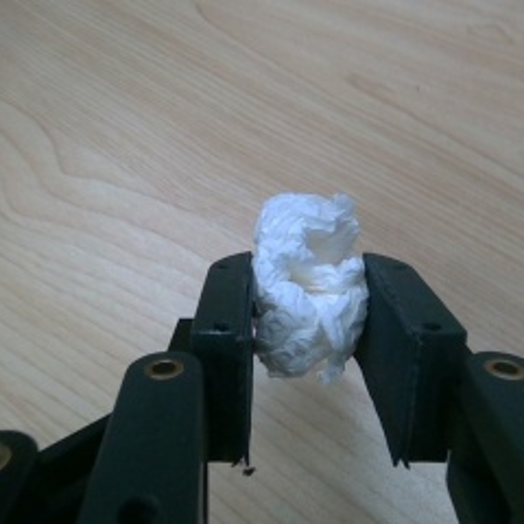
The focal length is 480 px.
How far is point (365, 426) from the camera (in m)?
0.143
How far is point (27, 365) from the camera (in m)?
0.160
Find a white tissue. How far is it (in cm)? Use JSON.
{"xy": [311, 289], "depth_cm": 9.5}
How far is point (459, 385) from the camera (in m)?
0.074
